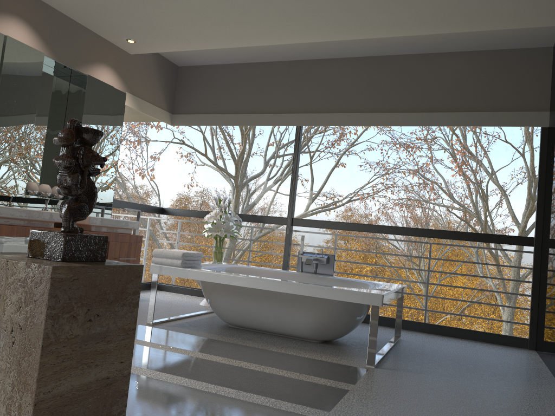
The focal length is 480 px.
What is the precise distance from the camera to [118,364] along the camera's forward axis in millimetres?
1305

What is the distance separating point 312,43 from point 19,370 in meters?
4.84

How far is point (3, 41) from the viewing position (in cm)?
410

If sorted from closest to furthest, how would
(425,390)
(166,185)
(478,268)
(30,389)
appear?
(30,389), (425,390), (166,185), (478,268)

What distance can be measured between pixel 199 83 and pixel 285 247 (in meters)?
2.48

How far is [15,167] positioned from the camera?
4259 mm

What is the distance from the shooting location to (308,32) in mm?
4540

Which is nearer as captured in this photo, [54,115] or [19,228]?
[19,228]

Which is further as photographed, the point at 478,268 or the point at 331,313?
the point at 478,268

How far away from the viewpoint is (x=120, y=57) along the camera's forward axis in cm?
543

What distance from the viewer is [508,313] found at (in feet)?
55.7

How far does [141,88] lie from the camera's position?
19.1 feet

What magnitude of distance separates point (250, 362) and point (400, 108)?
134 inches

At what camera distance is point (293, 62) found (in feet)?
19.2

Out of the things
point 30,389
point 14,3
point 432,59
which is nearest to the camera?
point 30,389

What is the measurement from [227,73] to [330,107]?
1497 millimetres

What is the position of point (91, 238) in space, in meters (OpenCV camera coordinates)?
(-0.50, 0.10, 1.29)

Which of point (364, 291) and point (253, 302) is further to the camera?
point (253, 302)

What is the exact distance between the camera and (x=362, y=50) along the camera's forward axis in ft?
17.6

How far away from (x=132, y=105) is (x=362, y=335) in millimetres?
3651

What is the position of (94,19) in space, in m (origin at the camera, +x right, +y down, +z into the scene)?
(-1.81, -1.81, 4.74)

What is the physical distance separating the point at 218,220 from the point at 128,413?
11.1 ft

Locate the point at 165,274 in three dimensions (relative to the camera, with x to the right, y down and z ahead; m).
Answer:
(-0.93, 0.59, 3.99)
